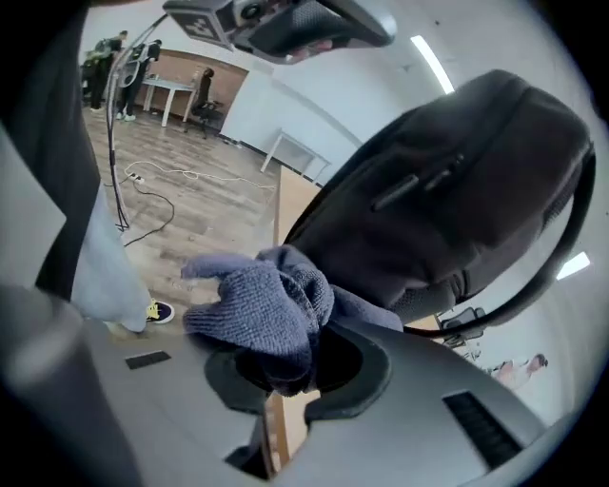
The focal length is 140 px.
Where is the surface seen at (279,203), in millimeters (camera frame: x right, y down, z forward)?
(-54, -93, 335)

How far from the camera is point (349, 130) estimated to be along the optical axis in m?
2.58

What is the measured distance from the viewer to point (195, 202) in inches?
43.76

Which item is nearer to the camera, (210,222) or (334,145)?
(210,222)

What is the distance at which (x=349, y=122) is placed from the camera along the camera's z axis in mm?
2437

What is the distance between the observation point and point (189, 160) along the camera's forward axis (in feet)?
4.61

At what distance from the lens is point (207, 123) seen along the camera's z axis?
6.895 feet

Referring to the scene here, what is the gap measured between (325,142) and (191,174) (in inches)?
106.91

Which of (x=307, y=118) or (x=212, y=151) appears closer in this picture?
(x=212, y=151)

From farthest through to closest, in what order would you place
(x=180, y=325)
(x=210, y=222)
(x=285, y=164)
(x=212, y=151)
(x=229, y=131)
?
1. (x=285, y=164)
2. (x=229, y=131)
3. (x=212, y=151)
4. (x=210, y=222)
5. (x=180, y=325)

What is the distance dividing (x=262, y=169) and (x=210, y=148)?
939 millimetres

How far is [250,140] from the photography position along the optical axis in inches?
102.21

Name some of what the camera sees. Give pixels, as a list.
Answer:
- cloth (254, 303)

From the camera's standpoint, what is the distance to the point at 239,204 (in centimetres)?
144.3

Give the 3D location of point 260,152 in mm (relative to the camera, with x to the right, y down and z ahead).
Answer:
(-920, -1989, 2842)

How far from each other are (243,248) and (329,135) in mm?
3010

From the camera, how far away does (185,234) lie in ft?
2.91

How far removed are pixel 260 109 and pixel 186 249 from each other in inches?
116.17
